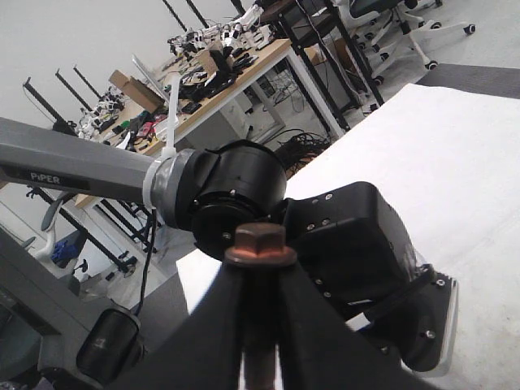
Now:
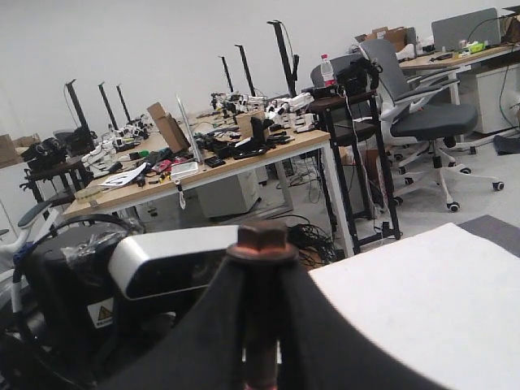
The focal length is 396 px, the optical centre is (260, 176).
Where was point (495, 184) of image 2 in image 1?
[466, 29]
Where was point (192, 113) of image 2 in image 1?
[156, 67]
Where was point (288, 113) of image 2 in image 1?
[243, 33]
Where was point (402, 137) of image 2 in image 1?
[363, 15]
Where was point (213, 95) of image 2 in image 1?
[169, 41]
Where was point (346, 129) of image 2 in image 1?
[305, 28]
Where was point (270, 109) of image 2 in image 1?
[226, 35]
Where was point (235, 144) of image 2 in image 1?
[204, 83]
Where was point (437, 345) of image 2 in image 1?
[409, 191]
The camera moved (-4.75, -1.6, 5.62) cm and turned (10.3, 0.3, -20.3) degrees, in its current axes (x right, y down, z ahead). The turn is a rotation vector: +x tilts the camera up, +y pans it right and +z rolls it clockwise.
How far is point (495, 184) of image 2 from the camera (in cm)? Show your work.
Match in image 1: (466, 29)
Lens distortion: small
Without the rotation = (466, 29) rotated by (-10.3, -0.3, 20.3) degrees = (482, 180)
Shift in x = 482 - 495 = -13 px
Pixels from centre = 482 - 260 = 222 px
Depth = (focal length * move right - pixels from centre * move ahead) / shift = (396 * (-4.75) - 222 * 5.62) / (-13) = (-1881 - 1247.64) / (-13) = -3128.64 / (-13) = 240.7 cm
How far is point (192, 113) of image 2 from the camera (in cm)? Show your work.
Match in image 1: (156, 67)
Lens distortion: small
Without the rotation = (156, 67) rotated by (-10.3, -0.3, 20.3) degrees = (188, 111)
Shift in x = 188 - 192 = -4 px, too small to triangulate
Estimated depth ≈ 433.9 cm
